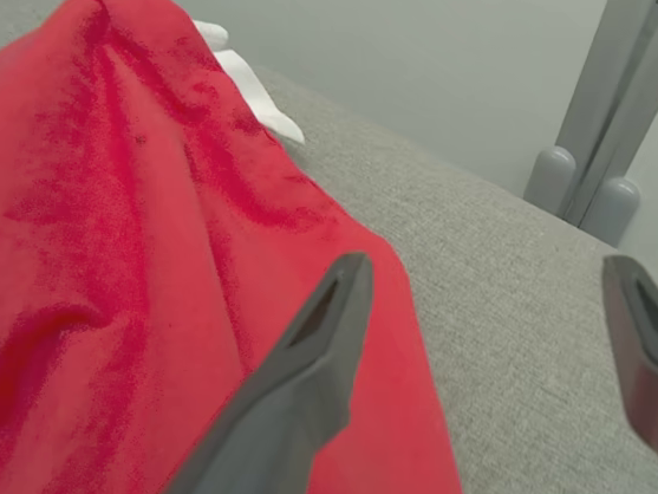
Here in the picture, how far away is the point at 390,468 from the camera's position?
17.7 cm

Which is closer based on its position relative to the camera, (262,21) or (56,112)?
(56,112)

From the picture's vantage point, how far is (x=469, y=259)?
0.818 feet

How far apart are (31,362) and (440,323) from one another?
128mm

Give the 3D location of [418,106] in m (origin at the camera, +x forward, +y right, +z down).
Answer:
(0.613, 0.095, -0.150)

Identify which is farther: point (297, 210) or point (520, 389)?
point (297, 210)

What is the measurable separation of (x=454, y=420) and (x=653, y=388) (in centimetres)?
12.3

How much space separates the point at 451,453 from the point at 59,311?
0.397 ft

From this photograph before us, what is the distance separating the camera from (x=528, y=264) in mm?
252

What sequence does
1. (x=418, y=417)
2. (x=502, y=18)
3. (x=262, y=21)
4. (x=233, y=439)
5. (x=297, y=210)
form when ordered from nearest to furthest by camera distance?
(x=233, y=439), (x=418, y=417), (x=297, y=210), (x=502, y=18), (x=262, y=21)

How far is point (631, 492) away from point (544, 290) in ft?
0.292

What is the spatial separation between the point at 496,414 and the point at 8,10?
34.6 cm

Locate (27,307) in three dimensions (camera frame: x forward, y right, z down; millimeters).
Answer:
(177, -79, 16)

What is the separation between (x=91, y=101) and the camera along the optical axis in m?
0.218

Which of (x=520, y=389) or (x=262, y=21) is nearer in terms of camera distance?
(x=520, y=389)

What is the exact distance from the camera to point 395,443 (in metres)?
0.183

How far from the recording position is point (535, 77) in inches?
20.07

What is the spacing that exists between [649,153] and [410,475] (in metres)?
0.429

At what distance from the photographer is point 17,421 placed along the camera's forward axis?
0.563 feet

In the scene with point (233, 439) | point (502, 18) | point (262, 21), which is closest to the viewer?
point (233, 439)

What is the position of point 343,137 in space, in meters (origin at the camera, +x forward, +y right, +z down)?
(0.311, 0.008, -0.058)

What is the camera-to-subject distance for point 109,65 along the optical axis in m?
0.229

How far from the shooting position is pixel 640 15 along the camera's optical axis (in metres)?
0.425
